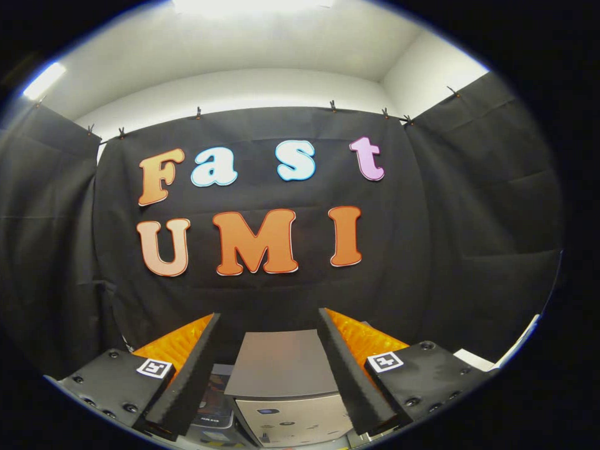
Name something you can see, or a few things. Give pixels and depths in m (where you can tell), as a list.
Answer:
- washing machine (282, 390)
- lid (280, 363): 0.391 m

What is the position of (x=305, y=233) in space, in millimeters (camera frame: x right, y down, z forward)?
(28, 44, 937)

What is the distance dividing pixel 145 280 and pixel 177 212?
468mm

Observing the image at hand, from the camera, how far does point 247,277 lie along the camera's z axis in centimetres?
88.1

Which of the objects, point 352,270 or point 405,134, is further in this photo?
point 405,134

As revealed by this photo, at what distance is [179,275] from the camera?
83.6 cm

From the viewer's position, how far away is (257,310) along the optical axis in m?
0.87

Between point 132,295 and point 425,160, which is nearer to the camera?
point 132,295

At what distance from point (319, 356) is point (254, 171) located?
0.91m

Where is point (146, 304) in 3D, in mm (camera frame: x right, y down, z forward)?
(-812, 497, 794)

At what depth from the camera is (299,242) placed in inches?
36.53

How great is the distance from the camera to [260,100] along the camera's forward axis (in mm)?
1108

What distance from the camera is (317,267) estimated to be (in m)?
0.93

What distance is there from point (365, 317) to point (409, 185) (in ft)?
2.84

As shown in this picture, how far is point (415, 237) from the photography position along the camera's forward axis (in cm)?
101.4

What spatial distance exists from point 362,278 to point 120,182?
1.50 metres

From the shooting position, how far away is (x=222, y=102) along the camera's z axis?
107.3 centimetres
